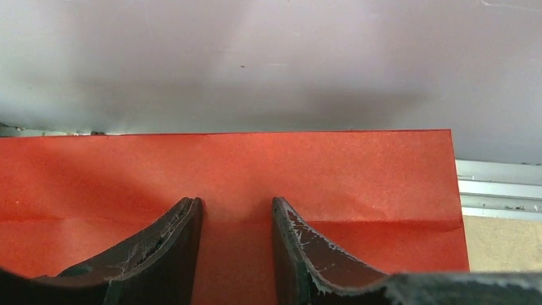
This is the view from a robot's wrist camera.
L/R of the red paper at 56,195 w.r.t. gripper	left
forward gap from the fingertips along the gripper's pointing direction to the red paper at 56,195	0.7 cm
